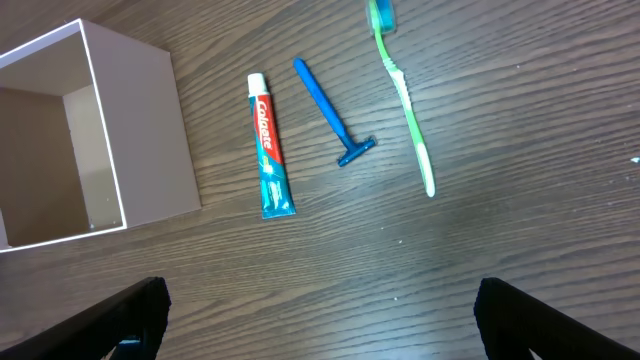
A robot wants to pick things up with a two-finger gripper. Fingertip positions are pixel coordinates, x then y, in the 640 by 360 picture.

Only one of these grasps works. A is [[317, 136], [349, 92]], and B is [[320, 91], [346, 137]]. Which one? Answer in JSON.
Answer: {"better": "A", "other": "too_narrow"}

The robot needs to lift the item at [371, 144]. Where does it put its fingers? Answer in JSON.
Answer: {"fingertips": [[315, 121], [342, 95]]}

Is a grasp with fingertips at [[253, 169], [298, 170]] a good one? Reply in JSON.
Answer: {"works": true}

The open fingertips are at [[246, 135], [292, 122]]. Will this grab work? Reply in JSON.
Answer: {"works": true}

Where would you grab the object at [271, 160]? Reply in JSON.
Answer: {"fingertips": [[253, 149], [291, 145]]}

